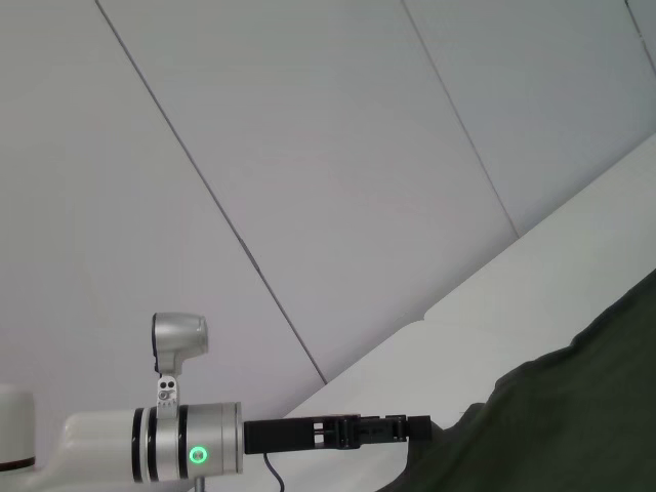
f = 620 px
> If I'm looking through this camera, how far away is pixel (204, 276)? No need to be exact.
80 centimetres
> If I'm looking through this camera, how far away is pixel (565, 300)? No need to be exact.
70 centimetres
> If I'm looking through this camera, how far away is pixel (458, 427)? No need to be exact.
57 centimetres
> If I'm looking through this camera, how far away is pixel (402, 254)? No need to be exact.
92 centimetres
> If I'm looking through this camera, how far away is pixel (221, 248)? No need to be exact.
81 centimetres
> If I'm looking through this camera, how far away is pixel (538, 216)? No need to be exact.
102 centimetres
